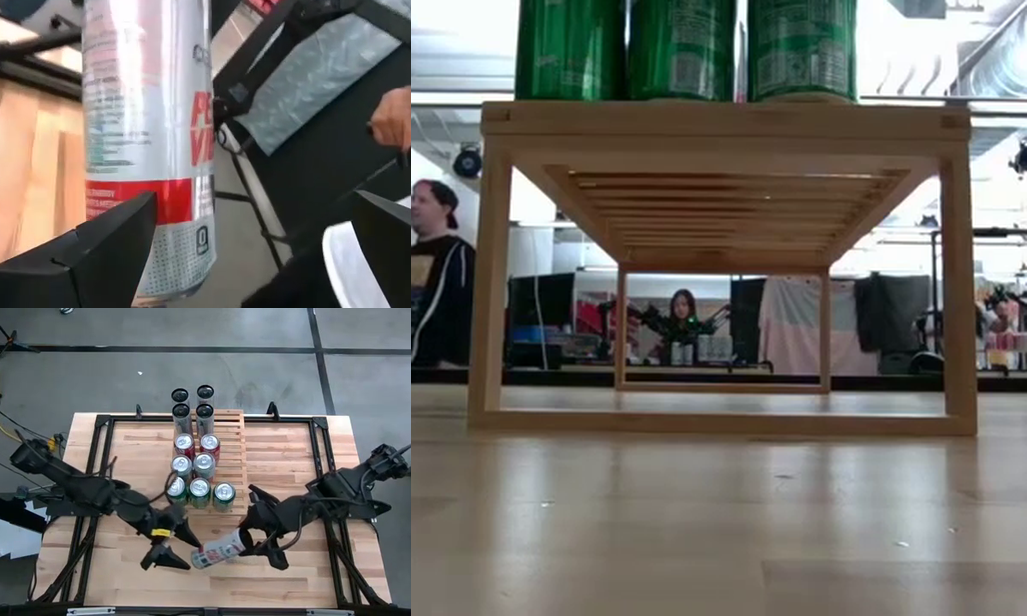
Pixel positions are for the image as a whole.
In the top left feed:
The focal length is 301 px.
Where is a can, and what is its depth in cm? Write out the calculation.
Location: (148, 123)
Edge pixels: (86, 145), (212, 143)
Size in the image = sqrt((212 - 86)^2 + (145 - 143)^2) = 126 px
Real size: about 5.6 cm
Depth = focal length * real size / size in the image = 301 * 5.6 / 126 = 13.4 cm
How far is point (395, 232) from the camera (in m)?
0.081
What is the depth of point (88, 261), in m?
0.064
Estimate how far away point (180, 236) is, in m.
0.129
